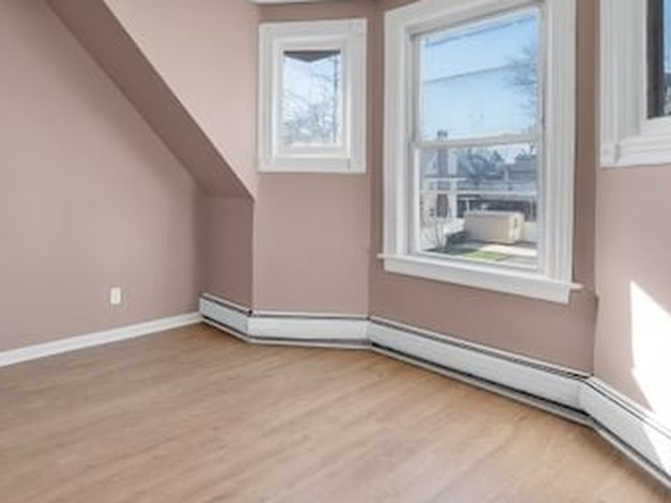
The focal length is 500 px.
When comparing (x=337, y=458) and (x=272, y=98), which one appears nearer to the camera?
(x=337, y=458)

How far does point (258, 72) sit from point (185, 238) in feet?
4.63

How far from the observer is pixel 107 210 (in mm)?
3357

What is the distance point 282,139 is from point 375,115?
26.5 inches

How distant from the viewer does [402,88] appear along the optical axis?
334 centimetres

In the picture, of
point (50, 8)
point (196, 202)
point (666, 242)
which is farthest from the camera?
point (196, 202)

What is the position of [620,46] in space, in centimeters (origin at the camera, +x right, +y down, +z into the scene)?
(123, -93, 242)

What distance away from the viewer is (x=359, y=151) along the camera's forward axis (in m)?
3.51

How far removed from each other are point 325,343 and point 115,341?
1.50 metres

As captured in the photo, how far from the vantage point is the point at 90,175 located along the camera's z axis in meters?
3.22

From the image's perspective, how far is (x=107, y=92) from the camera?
3.20 m

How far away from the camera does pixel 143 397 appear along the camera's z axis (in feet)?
8.83

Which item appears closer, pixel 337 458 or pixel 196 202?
pixel 337 458

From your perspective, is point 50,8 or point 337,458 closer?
point 337,458

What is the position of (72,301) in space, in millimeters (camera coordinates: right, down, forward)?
(-1810, 347, 3232)

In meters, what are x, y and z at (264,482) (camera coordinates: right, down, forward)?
(-0.30, 0.89, 2.05)

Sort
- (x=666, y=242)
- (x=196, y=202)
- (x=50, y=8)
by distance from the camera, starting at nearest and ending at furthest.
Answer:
(x=666, y=242), (x=50, y=8), (x=196, y=202)

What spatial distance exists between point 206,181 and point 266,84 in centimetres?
88

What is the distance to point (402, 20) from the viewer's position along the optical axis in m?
3.26

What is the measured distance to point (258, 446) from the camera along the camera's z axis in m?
2.30

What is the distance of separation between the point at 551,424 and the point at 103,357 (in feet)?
8.46

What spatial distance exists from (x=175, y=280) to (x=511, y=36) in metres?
2.82

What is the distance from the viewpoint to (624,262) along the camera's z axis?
2498mm
